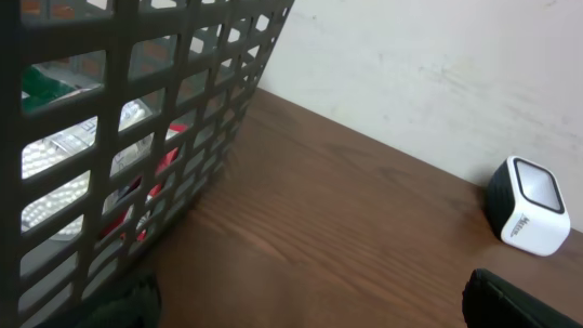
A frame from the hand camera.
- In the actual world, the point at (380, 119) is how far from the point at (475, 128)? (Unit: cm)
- approx 15.8 cm
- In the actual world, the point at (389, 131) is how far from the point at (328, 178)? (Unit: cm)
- approx 20.7 cm
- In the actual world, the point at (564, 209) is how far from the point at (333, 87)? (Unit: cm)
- approx 39.2 cm
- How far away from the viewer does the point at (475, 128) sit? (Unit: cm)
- Looks like 56.8 cm.
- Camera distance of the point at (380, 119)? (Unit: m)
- That's 0.605 m.
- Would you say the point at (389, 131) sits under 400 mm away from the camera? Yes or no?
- No
